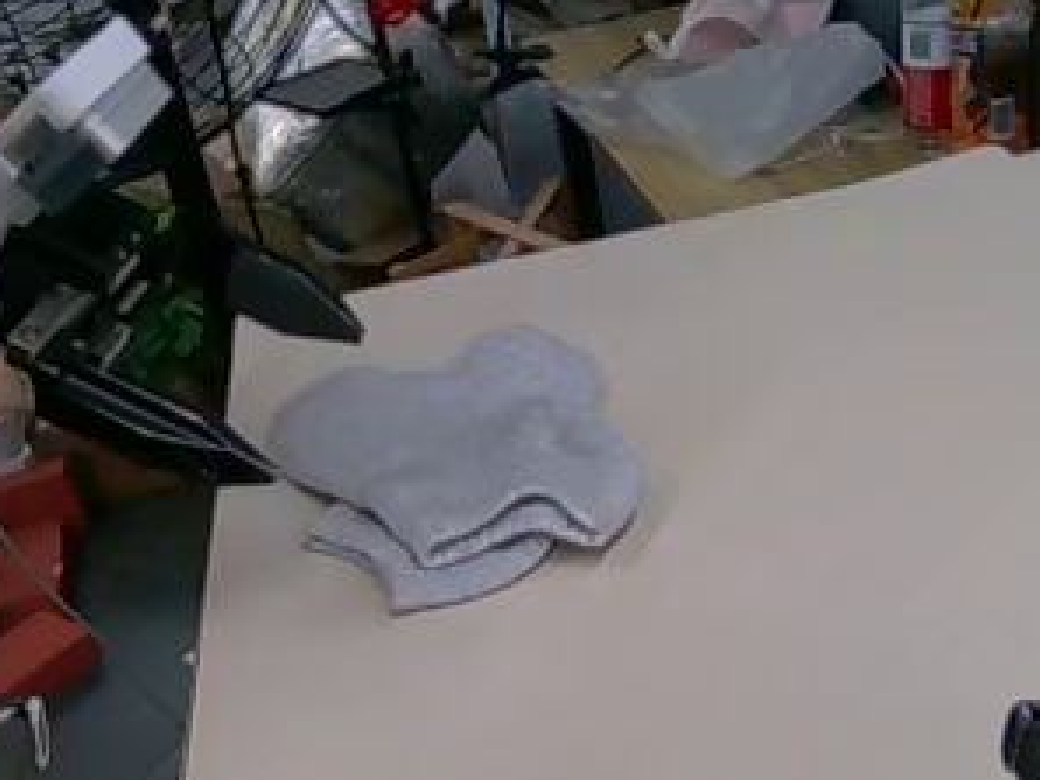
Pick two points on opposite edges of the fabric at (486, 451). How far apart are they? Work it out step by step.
Physical size ~ 11.2 cm
Edge pixels: (324, 519), (599, 405)
Apparent size = sqrt((599 - 324)**2 + (519 - 405)**2) = 298 px
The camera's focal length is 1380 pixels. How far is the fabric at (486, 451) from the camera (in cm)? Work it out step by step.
Depth = focal length * physical size / apparent size = 1380 * 11.2 / 298 = 51.9 cm
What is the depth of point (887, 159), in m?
1.010
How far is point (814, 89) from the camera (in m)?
1.063
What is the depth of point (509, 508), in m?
0.469
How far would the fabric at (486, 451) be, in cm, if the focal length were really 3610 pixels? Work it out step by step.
Depth = focal length * physical size / apparent size = 3610 * 11.2 / 298 = 135.7 cm
